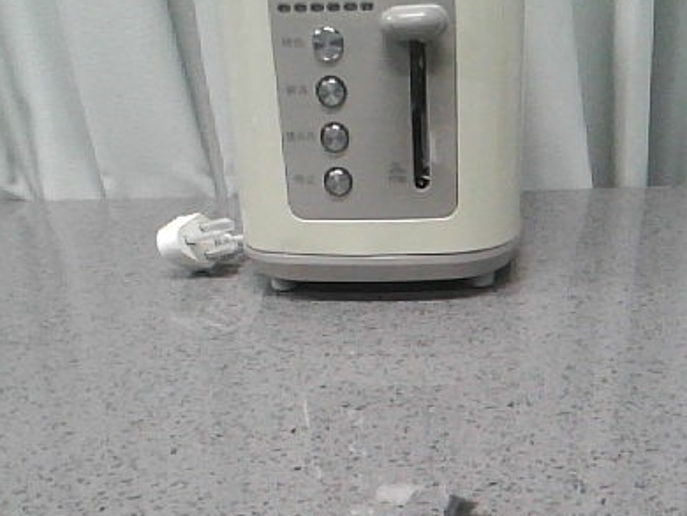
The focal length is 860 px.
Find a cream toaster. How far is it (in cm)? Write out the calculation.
Location: (374, 132)
Endpoints: (235, 140), (520, 140)
Size in pixels = 520 - 235 = 285 px
True size: about 13.9 cm
Depth = focal length * true size / size in pixels = 860 * 13.9 / 285 = 41.9 cm
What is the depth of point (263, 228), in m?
0.434
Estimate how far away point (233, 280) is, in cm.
48.4
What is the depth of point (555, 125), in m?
0.652
